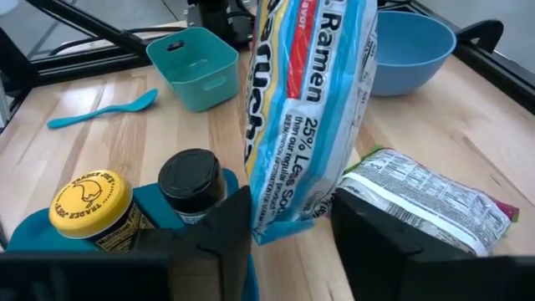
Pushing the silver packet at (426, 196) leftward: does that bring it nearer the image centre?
Yes

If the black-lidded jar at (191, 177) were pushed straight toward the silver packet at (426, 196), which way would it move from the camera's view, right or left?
Right

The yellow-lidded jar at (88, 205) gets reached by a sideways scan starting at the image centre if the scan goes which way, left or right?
Left

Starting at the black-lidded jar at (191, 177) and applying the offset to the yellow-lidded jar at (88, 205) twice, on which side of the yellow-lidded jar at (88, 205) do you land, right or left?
Left

